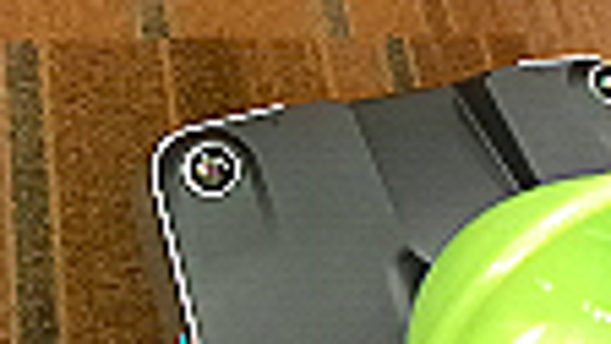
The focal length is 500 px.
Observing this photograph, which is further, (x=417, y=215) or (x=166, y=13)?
(x=166, y=13)

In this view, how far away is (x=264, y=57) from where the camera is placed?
854 mm

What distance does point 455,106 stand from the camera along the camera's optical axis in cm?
64.7

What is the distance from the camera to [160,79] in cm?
78.4

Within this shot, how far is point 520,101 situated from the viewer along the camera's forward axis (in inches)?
24.01

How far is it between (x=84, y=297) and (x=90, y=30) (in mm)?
405

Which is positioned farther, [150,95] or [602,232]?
[150,95]

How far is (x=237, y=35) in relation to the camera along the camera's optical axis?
85.0 centimetres

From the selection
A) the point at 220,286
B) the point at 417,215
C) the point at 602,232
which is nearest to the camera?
the point at 602,232

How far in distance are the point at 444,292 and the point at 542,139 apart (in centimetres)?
52.8

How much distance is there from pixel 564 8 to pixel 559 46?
0.351 feet

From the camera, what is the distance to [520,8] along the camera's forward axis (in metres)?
1.079

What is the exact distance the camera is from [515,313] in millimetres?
159

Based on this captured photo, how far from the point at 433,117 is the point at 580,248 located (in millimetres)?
501

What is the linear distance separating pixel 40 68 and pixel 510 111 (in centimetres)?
65.6

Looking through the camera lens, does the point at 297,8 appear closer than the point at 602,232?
No

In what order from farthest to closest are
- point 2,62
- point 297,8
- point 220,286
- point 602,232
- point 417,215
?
point 297,8, point 2,62, point 417,215, point 220,286, point 602,232

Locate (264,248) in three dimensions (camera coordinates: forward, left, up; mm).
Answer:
(466, 38, -72)

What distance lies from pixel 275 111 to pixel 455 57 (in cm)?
59.2

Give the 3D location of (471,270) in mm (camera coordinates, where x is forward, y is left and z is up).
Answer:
(133, -45, -27)

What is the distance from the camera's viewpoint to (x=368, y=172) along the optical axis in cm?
52.1

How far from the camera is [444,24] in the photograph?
100.1cm

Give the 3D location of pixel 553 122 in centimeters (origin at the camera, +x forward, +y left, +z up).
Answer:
(61.4, -31.1, 6.1)
